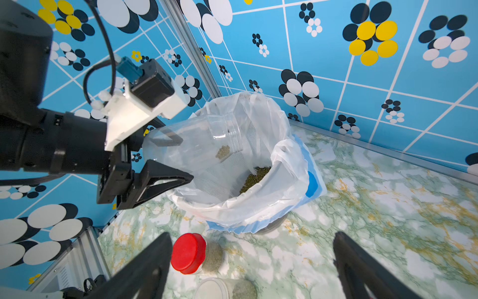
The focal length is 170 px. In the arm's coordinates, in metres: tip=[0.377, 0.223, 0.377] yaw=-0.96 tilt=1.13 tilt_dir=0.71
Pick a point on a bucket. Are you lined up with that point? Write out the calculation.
Bucket: at (292, 165)
Spot straight below the gripper: (282, 274)
Error right in the picture ≈ 0.039 m
Error up in the picture ≈ 0.107 m
Picture right, in the arm's axes = (cos(yaw), sin(yaw)) = (cos(-0.96), sin(-0.96)) = (0.574, -0.819)
Picture up, in the arm's axes = (-sin(yaw), cos(yaw)) = (0.819, 0.574)
Move = error right · picture right + error up · picture up = 0.039 · (0.574, -0.819) + 0.107 · (0.819, 0.574) = (0.110, 0.029) m
Target = tip + move = (0.377, 0.223) + (0.110, 0.029) = (0.487, 0.252) m
Length of the move = √(0.110² + 0.029²) = 0.114 m
Lined up (within 0.02 m)? 0.114 ≥ 0.02, so no
